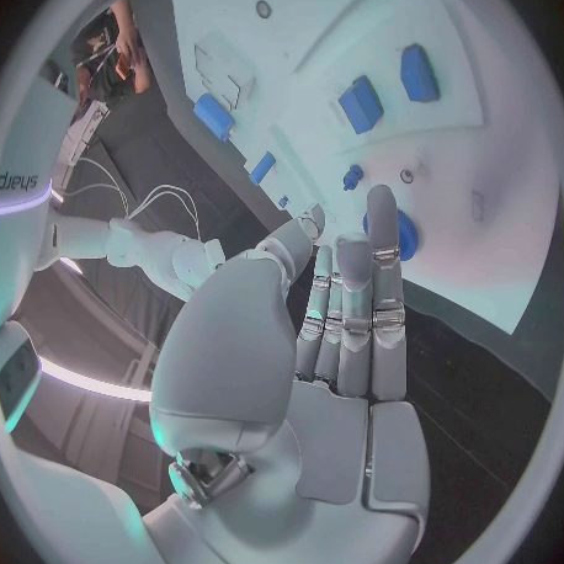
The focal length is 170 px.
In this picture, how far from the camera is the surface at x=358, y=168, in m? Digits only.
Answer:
0.125
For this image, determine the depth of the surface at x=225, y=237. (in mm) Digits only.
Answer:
1231
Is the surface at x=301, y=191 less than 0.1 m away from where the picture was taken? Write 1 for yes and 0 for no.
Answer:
0
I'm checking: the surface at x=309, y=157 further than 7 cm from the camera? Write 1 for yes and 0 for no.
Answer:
1
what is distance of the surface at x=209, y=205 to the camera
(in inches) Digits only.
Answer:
48.1
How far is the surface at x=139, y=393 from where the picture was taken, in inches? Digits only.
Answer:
44.5
